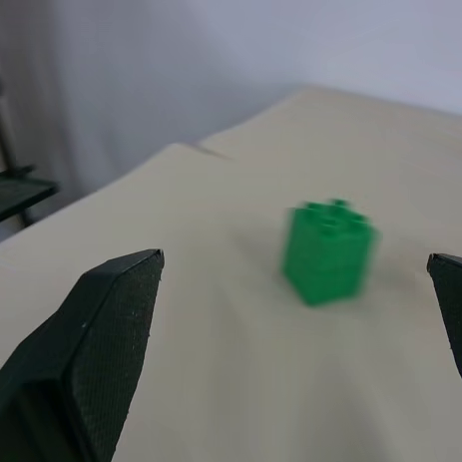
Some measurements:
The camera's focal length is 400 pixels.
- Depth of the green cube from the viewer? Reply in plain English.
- I'd estimate 19.1 cm.
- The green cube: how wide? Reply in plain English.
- Looks like 4.6 cm.
